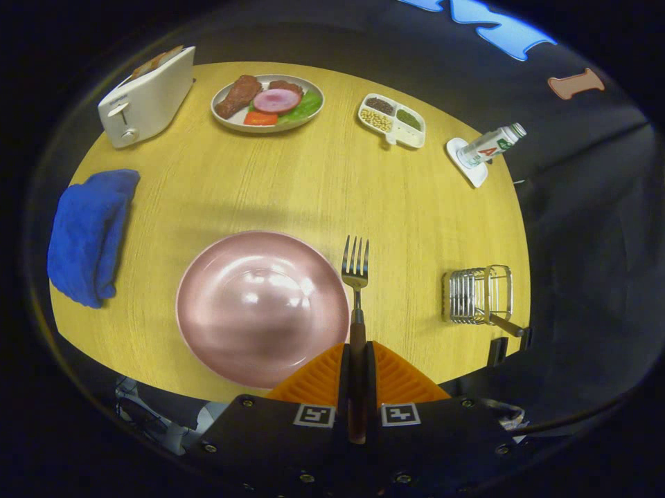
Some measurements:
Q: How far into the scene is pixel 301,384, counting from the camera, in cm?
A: Pixel 301,384 appears at a camera distance of 8.8 centimeters.
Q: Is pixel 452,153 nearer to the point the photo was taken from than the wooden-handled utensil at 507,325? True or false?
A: false
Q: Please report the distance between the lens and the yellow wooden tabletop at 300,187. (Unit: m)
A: The yellow wooden tabletop at 300,187 lies at roughly 0.311 meters from the camera.
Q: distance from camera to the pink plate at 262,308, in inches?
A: In camera coordinates, the pink plate at 262,308 has a depth of 9.8 inches.
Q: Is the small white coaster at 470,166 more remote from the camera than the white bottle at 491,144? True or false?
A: true
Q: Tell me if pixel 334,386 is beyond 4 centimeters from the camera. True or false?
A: true
